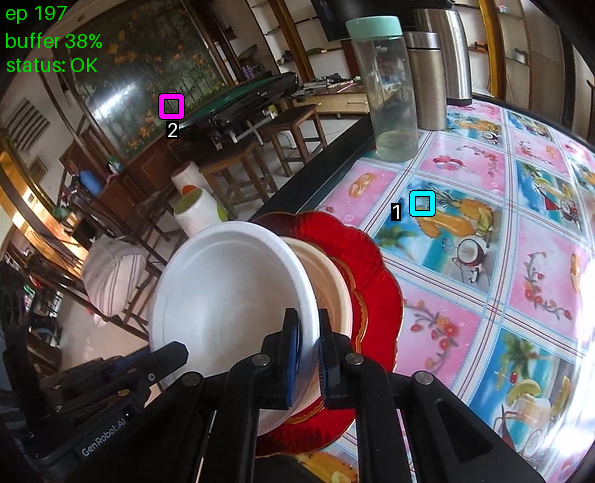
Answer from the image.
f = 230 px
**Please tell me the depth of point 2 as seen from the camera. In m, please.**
2.050

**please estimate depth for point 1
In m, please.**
0.234

